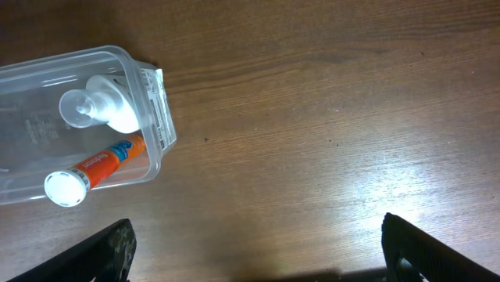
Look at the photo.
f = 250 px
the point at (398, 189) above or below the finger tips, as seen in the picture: above
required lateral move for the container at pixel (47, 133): left
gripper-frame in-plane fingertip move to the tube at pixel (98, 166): left: 14.7 centimetres, down: 5.4 centimetres
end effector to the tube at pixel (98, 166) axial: 14.0 centimetres
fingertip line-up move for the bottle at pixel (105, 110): left: 12.5 centimetres, up: 0.3 centimetres
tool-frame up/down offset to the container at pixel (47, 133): down: 6.8 centimetres
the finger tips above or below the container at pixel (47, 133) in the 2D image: below
